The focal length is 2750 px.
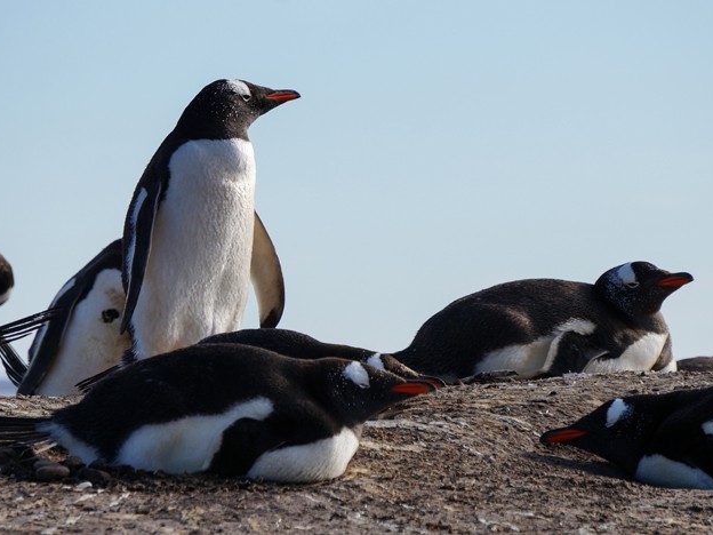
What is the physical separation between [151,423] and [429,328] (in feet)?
22.7

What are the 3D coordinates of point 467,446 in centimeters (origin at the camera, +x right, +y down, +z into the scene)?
(40, 64, 979)

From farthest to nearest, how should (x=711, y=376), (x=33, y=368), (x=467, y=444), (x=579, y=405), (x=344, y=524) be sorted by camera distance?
1. (x=33, y=368)
2. (x=711, y=376)
3. (x=579, y=405)
4. (x=467, y=444)
5. (x=344, y=524)

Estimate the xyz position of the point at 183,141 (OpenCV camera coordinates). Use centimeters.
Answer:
(-97, -71, 1548)

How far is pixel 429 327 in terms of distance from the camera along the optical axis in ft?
48.7

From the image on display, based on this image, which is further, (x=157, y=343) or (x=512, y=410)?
(x=157, y=343)

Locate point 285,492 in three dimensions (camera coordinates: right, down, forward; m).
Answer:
(-0.20, 0.64, 7.85)

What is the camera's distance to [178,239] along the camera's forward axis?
1515 cm

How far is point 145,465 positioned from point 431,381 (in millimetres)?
1527

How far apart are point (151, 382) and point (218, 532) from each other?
1.27 meters

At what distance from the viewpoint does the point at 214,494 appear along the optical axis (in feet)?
25.0

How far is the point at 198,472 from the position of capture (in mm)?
7997

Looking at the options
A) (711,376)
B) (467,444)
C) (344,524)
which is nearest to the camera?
(344,524)

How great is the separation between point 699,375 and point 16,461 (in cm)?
648

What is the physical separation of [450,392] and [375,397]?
12.2ft

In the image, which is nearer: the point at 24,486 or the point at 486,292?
the point at 24,486

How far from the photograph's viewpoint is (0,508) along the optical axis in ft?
23.7

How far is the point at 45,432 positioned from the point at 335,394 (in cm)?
90

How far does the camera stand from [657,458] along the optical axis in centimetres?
993

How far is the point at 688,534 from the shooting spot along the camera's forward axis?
7855mm

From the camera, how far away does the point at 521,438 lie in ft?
34.3

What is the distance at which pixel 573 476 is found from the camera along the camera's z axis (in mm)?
9455

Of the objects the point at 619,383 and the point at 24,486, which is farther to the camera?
the point at 619,383
